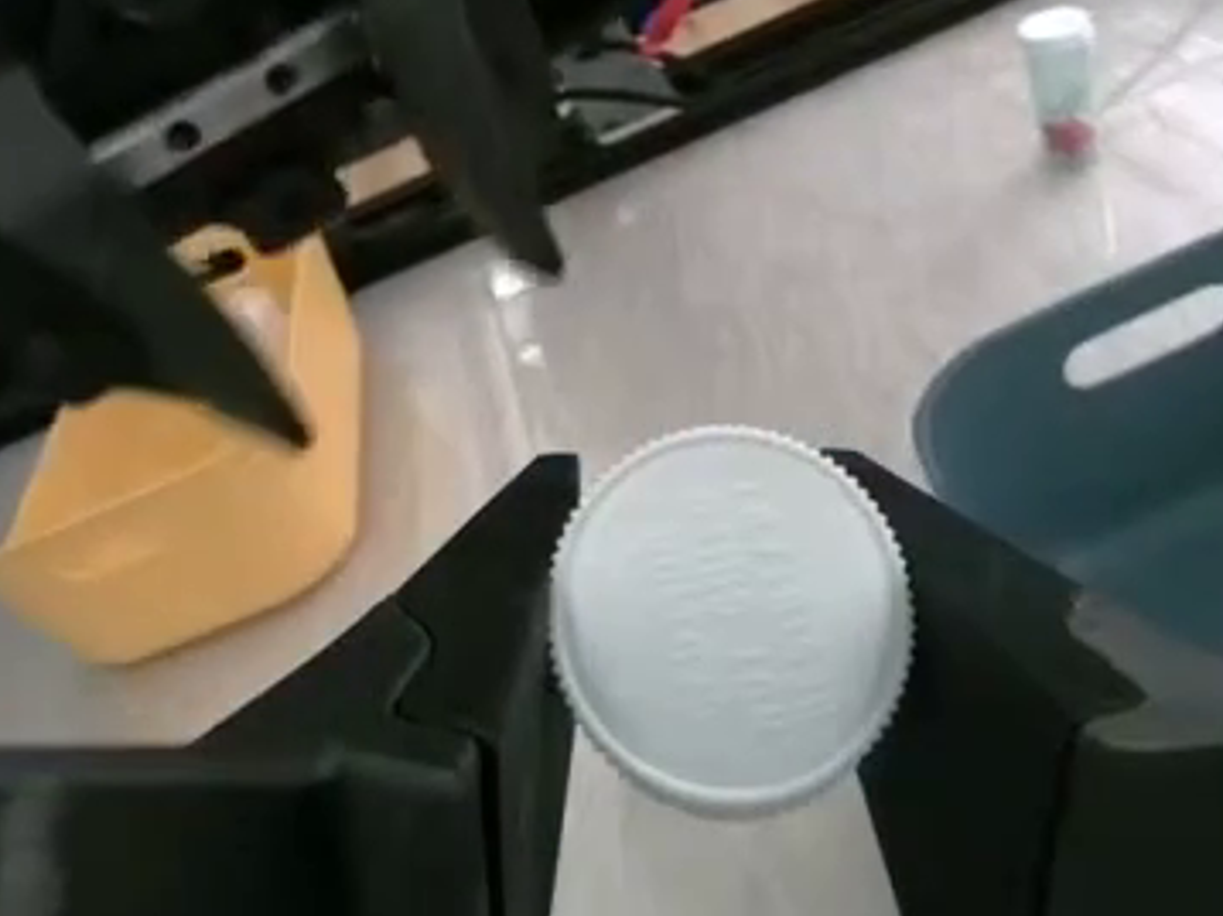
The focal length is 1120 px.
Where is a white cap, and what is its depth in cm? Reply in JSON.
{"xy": [729, 586], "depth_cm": 7.5}
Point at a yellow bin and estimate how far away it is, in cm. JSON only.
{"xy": [182, 528], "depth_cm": 37.7}
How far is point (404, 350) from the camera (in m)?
0.54
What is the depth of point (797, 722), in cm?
7.2
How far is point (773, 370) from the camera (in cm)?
42.7
